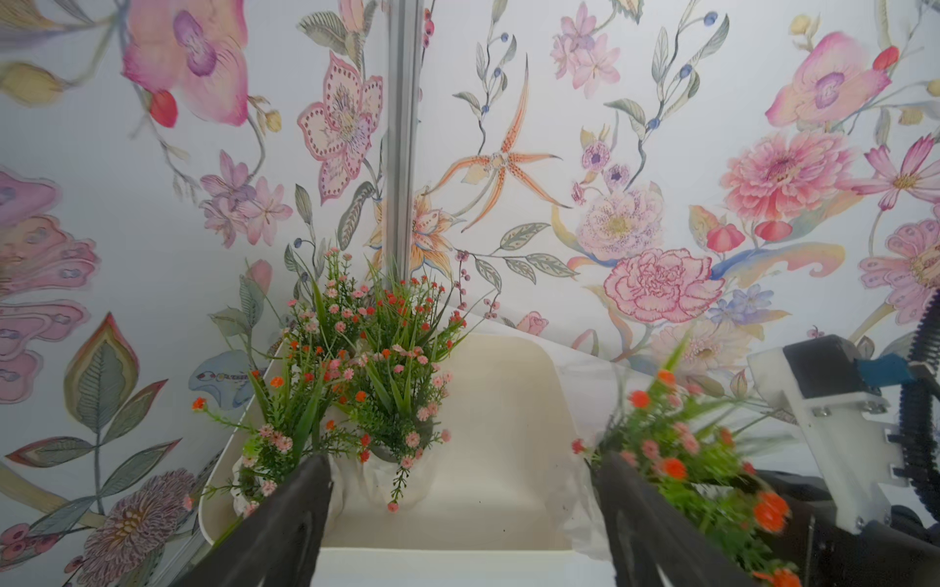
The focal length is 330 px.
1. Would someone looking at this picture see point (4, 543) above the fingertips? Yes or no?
No.
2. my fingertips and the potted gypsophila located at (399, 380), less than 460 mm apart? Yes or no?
Yes.
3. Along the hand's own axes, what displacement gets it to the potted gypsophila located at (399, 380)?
Left: 63 mm, then down: 128 mm, then forward: 180 mm.
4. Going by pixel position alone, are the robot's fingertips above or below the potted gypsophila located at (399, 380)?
Below.
